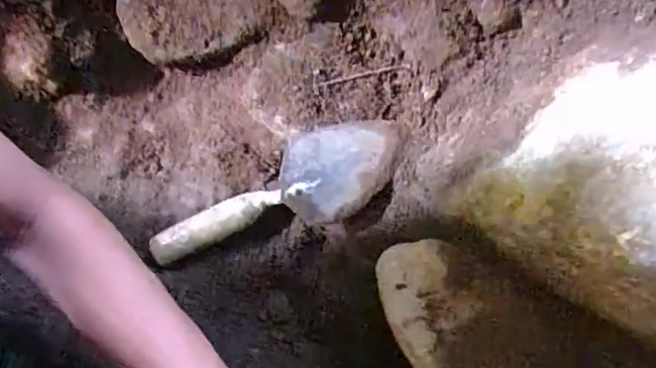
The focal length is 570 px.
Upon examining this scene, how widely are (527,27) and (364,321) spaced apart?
0.334 meters

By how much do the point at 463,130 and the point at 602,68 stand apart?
0.127 m

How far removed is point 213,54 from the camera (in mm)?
593

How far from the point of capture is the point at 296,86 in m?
0.561

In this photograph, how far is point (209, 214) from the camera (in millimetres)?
573

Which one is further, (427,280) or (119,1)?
(119,1)

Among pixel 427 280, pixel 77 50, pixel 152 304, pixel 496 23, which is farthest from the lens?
pixel 77 50

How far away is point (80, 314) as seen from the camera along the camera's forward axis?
15.53 inches

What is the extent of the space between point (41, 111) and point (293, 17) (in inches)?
12.09

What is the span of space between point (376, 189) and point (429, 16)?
0.175 m

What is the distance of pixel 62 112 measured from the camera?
2.079 ft

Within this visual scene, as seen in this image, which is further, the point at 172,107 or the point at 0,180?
the point at 172,107

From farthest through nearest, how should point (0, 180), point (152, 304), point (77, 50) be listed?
1. point (77, 50)
2. point (152, 304)
3. point (0, 180)

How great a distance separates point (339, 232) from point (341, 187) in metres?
0.052

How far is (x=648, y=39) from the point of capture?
48.2 centimetres

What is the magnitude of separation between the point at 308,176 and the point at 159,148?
191mm

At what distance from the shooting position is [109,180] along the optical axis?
635mm

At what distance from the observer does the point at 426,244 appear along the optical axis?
0.492 m

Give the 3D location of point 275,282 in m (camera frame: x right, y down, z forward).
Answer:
(-0.056, 0.105, 0.602)

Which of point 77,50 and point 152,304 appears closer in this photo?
point 152,304

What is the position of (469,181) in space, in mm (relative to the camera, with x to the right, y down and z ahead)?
(125, -2, 503)

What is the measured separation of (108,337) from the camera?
393 millimetres

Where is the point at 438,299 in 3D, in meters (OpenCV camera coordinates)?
(0.093, 0.097, 0.478)
